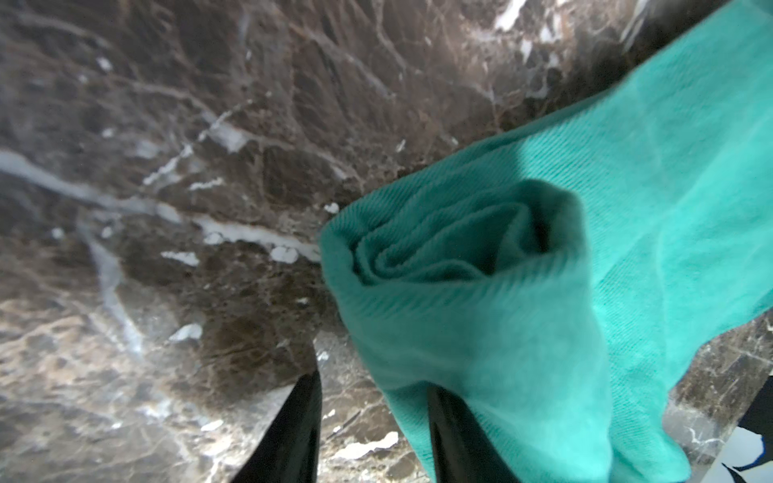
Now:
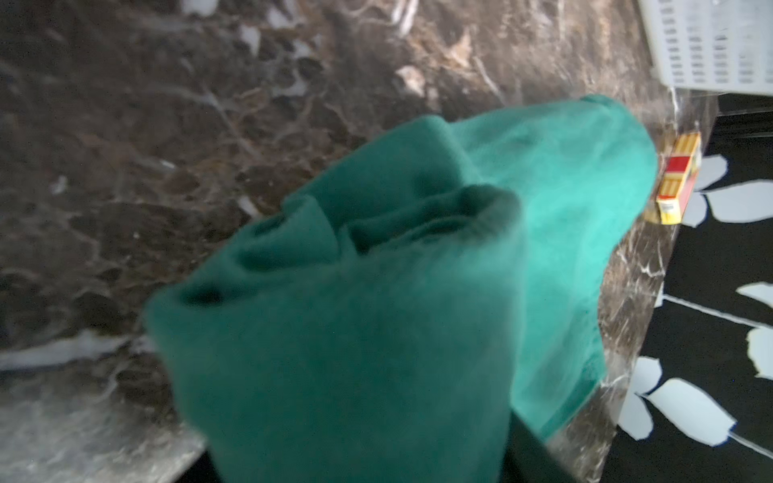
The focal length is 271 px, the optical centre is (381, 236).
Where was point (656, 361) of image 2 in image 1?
[758, 437]
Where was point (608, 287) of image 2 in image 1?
[728, 336]
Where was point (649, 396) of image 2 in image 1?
[740, 471]
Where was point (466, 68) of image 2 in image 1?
hidden
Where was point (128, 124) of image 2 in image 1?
[443, 107]
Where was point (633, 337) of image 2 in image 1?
[738, 400]
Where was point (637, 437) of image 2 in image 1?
out of view
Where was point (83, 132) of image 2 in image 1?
[421, 110]
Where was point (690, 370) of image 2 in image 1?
out of view
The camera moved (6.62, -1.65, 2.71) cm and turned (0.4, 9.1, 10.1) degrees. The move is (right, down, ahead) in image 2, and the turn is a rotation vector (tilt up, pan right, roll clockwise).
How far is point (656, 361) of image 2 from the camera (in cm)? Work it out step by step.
In image 1: (758, 437)
Lens distortion: small, but non-square pixels can throw off triangulation
Estimated depth ≈ 50.1 cm
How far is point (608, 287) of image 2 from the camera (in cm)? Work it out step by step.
In image 1: (728, 336)
Lens distortion: small
Corrected for the turn = (728, 336) rotated by (-0.4, -9.1, -10.1) degrees = (643, 273)
Disparity in x = 643 − 608 = 35 px
Pixels from centre = 643 − 381 = 262 px
Depth = (focal length × move right − pixels from centre × move ahead) ÷ disparity = (271 × 6.62 − 262 × 2.71) ÷ 35 = (1794.02 − 710.02) ÷ 35 = 1084 ÷ 35 = 31.0 cm
